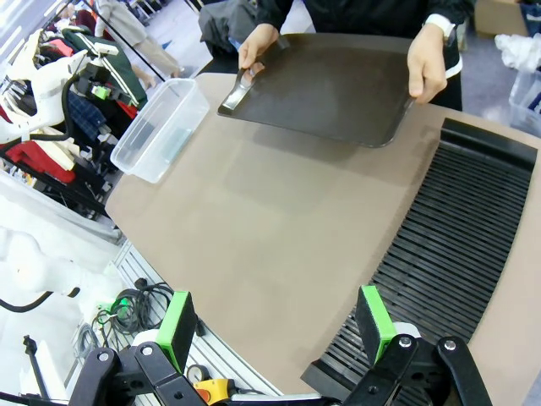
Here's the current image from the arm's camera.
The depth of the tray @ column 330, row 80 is 53.6 centimetres.
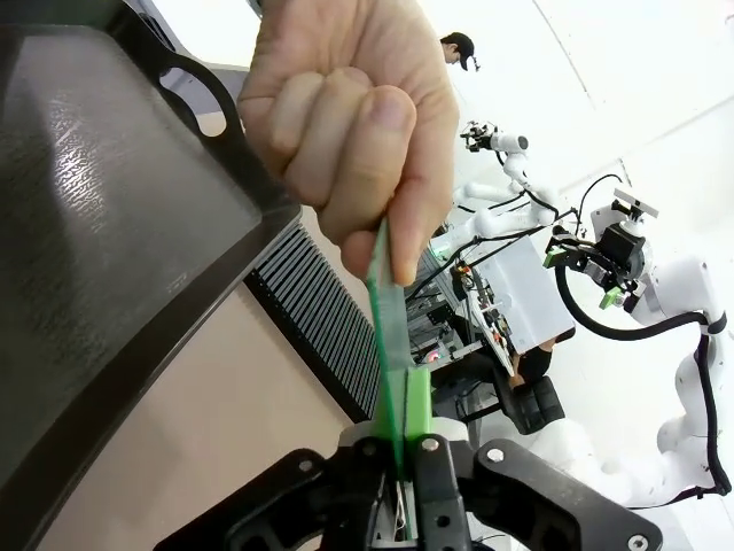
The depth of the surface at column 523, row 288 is 237.0 centimetres.
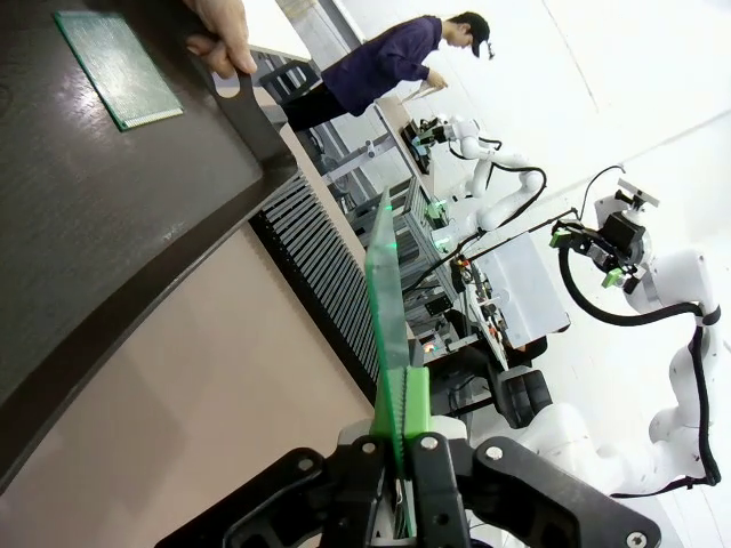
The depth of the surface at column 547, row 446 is 67.2 centimetres.
